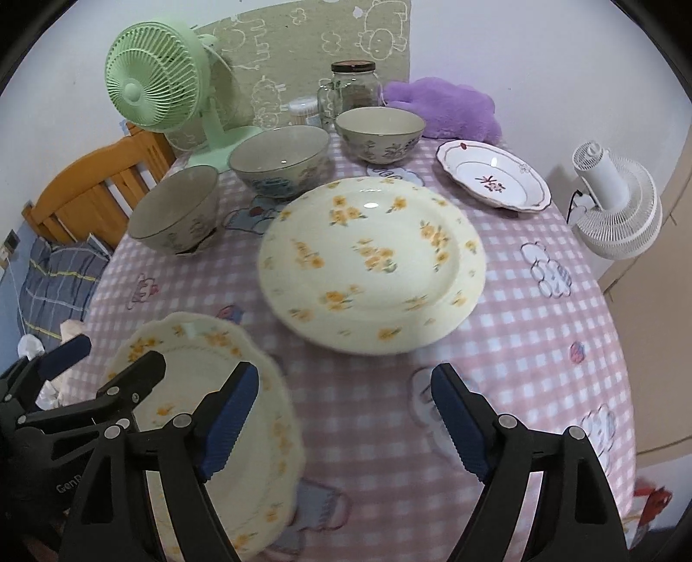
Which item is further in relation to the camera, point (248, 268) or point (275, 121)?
point (275, 121)

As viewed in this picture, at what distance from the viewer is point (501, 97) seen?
0.378m

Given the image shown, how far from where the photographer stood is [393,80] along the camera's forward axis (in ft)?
1.278

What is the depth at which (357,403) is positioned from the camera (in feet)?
0.631

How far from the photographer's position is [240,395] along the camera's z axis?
93 millimetres

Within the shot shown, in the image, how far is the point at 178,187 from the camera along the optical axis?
27.7 cm

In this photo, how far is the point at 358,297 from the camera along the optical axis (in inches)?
9.19

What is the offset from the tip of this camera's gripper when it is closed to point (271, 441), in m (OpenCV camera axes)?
(-0.046, 0.054, 0.015)

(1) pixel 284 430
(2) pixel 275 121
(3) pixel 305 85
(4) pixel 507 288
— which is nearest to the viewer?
(1) pixel 284 430

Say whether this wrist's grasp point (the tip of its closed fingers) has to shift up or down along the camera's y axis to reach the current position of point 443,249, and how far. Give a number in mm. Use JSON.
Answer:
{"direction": "up", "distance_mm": 82}

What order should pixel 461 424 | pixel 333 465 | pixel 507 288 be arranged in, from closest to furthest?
pixel 461 424
pixel 333 465
pixel 507 288

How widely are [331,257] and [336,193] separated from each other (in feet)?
0.252

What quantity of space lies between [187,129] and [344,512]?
726 millimetres

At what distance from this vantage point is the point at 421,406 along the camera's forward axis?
18.7 centimetres

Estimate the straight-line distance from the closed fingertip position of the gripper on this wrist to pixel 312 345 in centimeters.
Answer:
9.4

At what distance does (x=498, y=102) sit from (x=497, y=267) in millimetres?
450

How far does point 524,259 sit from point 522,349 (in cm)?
11.4

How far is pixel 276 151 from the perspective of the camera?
31.6 cm

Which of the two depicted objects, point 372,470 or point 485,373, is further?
point 485,373

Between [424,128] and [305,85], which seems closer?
[424,128]

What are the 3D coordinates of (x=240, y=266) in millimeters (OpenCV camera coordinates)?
(-111, -32, 271)

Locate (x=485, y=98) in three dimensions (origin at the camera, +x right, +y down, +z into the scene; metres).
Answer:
(0.267, -0.372, 0.344)

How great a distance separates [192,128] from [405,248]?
0.571 meters

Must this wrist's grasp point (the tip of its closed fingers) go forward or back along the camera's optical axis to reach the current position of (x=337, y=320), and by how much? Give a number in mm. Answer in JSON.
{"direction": "forward", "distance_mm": 65}

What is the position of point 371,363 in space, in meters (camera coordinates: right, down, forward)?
(0.022, 0.054, 0.208)

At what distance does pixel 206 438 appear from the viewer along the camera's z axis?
64 millimetres

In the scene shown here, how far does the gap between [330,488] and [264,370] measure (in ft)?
0.333
